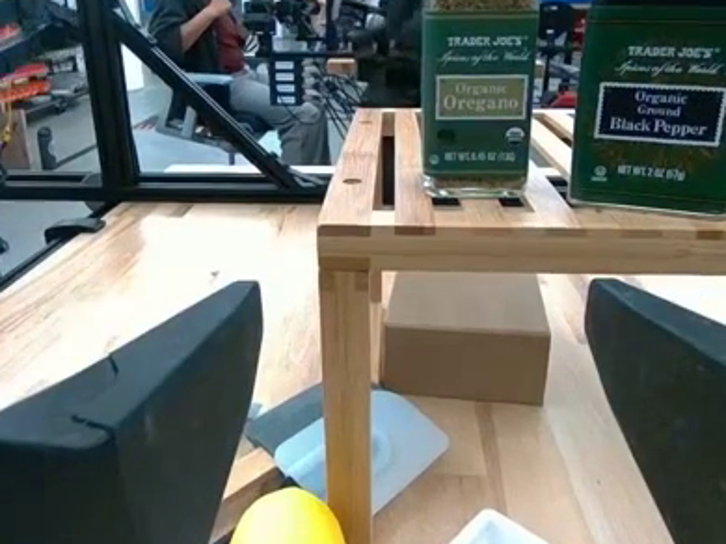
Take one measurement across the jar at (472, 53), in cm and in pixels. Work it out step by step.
True size ≈ 4.2 cm
Edges: (421, 53), (535, 53)
Size in pixels = 535 − 421 = 114 px
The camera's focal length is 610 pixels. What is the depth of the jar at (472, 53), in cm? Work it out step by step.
Distance from the camera = focal length × true size / size in pixels = 610 × 4.2 / 114 = 22.5 cm
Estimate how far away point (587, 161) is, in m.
0.245
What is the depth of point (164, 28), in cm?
220.4
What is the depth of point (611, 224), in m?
0.222
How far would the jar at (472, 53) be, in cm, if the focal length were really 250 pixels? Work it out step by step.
Distance from the camera = focal length × true size / size in pixels = 250 × 4.2 / 114 = 9.2 cm
